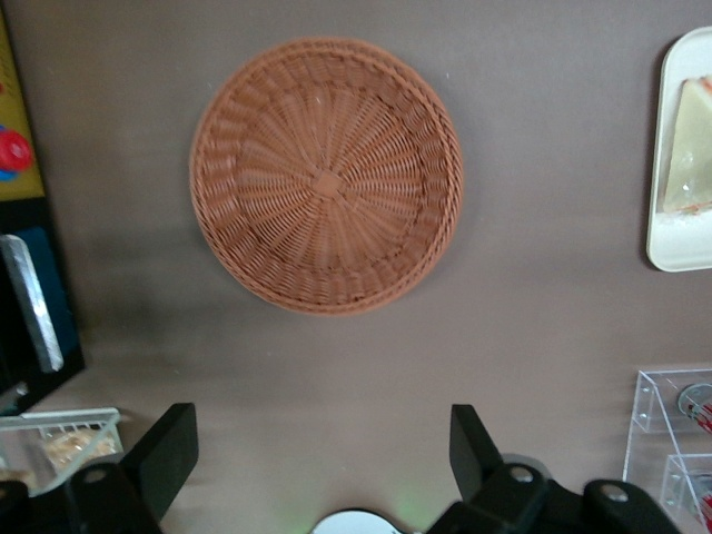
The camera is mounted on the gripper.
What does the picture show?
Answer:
A robot gripper's view of a tabletop with a round woven basket in the middle and several other items around the edges.
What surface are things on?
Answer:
A plain grey-brown tabletop
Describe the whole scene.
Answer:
A round, brown woven basket lies empty on a plain grey-brown surface, with black gripper fingers reaching in from the bottom. On the right are a white tray holding a wrapped sandwich-like wedge and a clear plastic holder with silver and red items. On the left are a yellow and black object with a red knob and a white basket containing something pale, while part of a white round object shows at the bottom.
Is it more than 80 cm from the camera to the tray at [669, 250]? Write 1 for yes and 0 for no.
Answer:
0
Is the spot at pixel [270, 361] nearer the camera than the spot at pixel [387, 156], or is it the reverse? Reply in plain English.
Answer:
The spot at pixel [387, 156] is nearer the lens.
